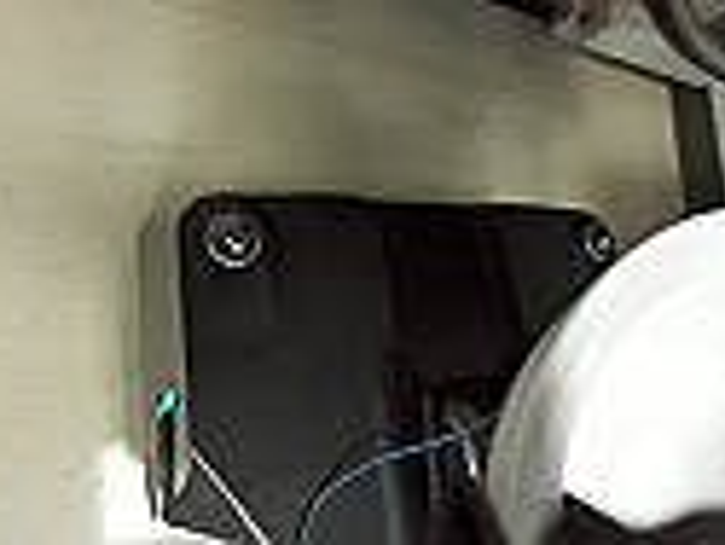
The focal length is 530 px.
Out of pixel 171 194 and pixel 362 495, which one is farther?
pixel 171 194

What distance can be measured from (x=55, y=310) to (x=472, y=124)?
81.5 centimetres

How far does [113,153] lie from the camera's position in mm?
798

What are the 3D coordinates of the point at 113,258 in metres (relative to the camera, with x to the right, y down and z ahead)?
(-0.352, -0.021, 0.779)

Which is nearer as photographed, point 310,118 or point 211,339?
point 211,339

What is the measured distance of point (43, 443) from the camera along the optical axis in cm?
71.7

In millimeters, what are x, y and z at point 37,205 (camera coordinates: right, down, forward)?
(-440, -91, 755)

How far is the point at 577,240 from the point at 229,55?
63.6cm

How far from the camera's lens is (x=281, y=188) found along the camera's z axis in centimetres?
89.4

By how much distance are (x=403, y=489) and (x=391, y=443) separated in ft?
0.15

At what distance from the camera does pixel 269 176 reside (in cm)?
88.9

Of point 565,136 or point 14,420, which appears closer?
point 14,420

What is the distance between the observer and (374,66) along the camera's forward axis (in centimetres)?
100.4

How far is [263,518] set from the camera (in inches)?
19.33

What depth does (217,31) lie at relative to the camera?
34.97 inches

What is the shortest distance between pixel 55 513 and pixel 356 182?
65.6 cm

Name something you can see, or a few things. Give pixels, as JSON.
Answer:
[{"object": "bowl", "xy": [710, 379]}]

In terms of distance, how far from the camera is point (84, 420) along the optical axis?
0.74 meters
